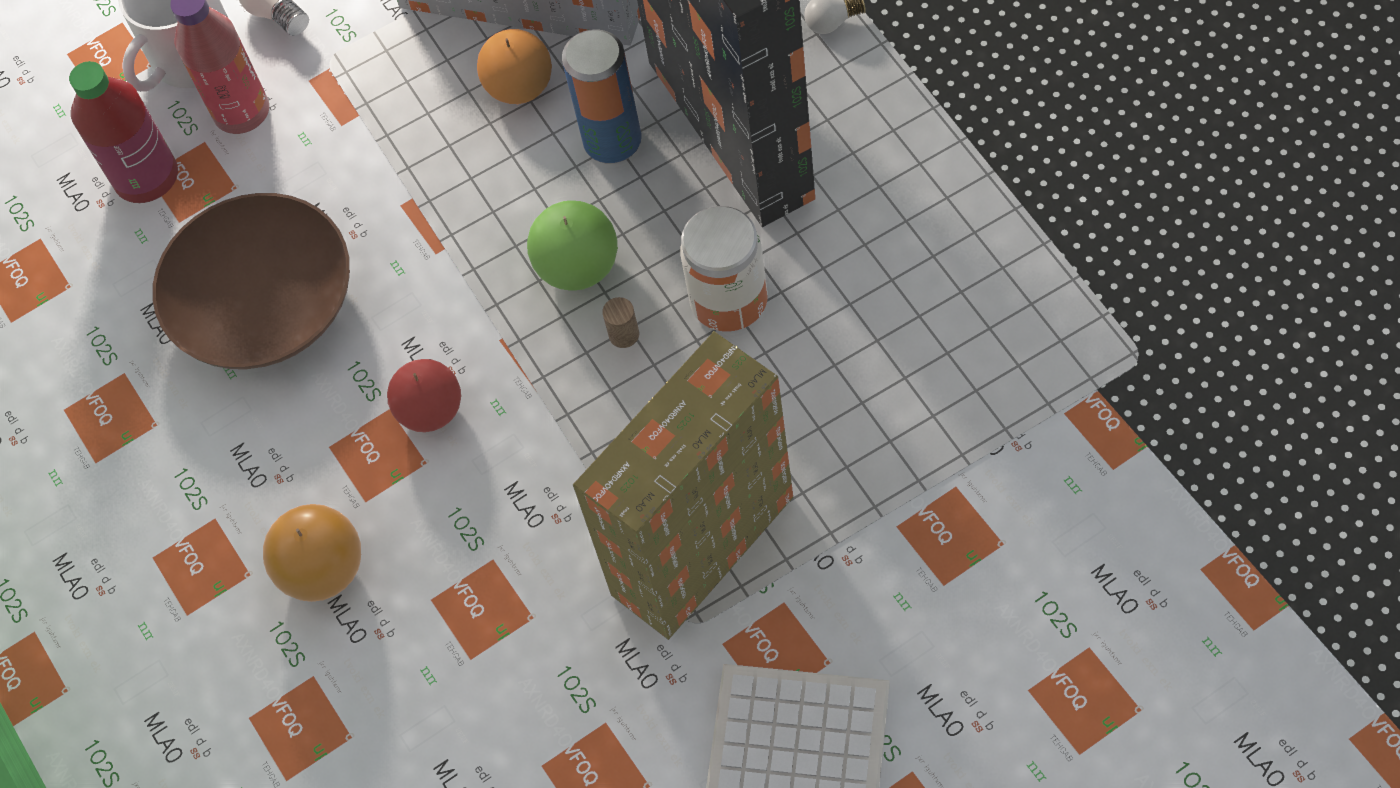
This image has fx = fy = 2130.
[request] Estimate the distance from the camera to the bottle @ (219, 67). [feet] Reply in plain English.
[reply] 6.1 feet.
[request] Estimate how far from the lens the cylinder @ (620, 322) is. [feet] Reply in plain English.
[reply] 5.8 feet, roughly.
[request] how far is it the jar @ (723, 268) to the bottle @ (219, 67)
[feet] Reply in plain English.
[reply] Straight line: 1.6 feet.
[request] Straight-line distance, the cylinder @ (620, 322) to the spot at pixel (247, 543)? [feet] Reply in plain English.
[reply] About 1.2 feet, straight-line.
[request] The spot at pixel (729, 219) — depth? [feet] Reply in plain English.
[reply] It's about 5.7 feet away.
